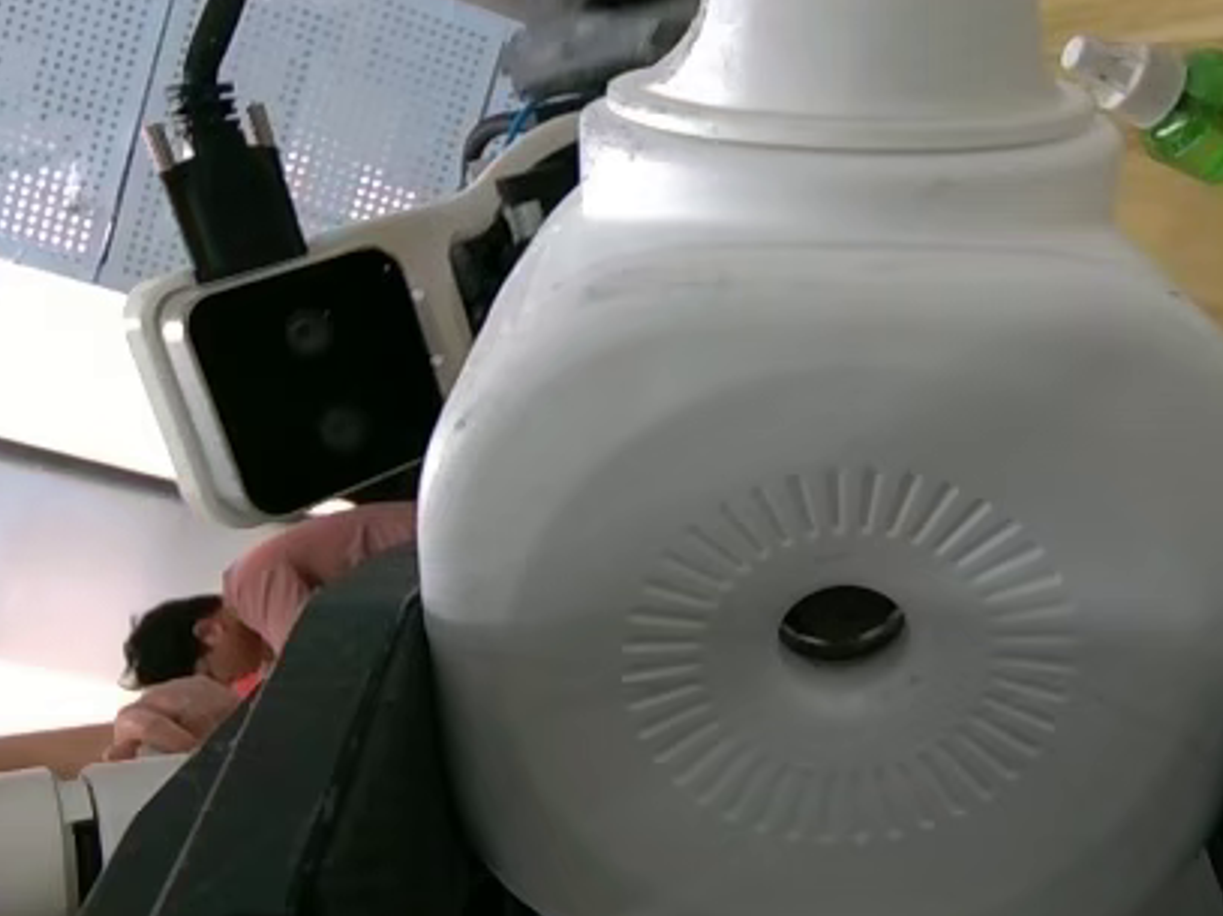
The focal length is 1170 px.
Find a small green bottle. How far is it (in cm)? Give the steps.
Location: (1203, 109)
Opposite edges: (1145, 145), (1187, 52)
Apparent size = √((1187 − 1145)² + (145 − 52)²) = 102 px
Physical size ≈ 3.5 cm
Distance from the camera = focal length × physical size / apparent size = 1170 × 3.5 / 102 = 40.1 cm
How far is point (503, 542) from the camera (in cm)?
7.2
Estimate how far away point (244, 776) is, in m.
0.064
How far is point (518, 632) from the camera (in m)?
0.075
